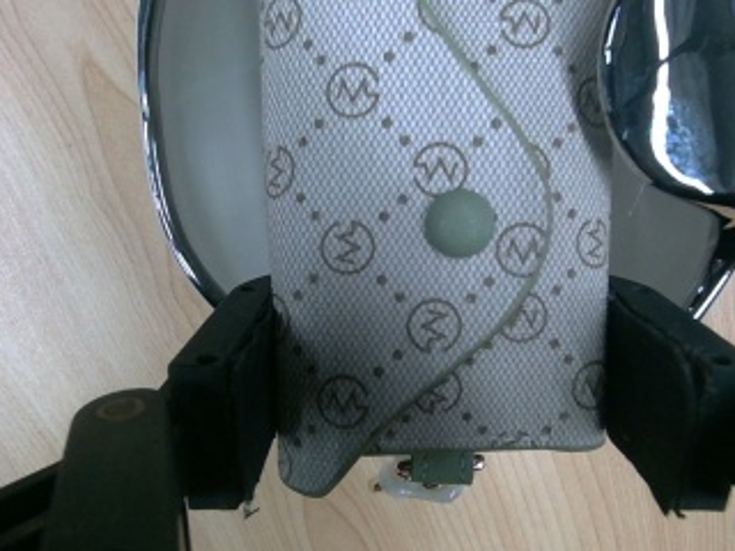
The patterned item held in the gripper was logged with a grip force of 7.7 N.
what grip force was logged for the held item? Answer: The logged grip force was 7.7 N.
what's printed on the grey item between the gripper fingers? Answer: It has circled letter-like logos joined by diagonal lines of dots.
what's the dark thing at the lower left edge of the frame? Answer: a black gripper finger
How wide should I open the fingers to get around the round snap button seen at (460, 219)? Use a full sentence. Answer: Measured across, the round snap button seen at (460, 219) comes to 11 mm.
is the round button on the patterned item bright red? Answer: No, the round button is a muted grey-green.
